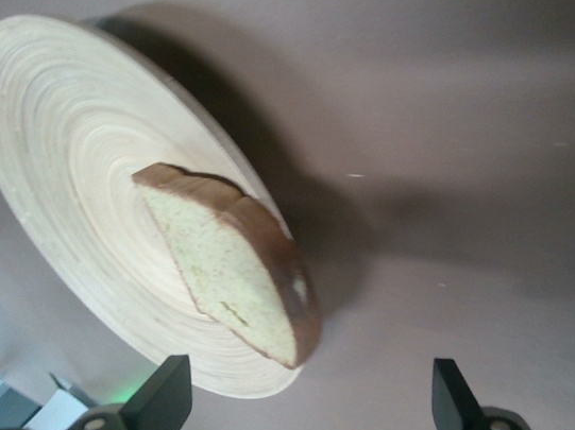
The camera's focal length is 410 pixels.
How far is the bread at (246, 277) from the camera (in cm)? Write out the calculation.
Physical size: about 12.6 cm
Opposite edges: (194, 173), (292, 367)
Apparent size = sqrt((292 - 194)^2 + (367 - 173)^2) = 217 px
Distance = focal length * physical size / apparent size = 410 * 12.6 / 217 = 23.8 cm
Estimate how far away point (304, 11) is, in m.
0.180
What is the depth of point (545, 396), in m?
0.227
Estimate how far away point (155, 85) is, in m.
0.206
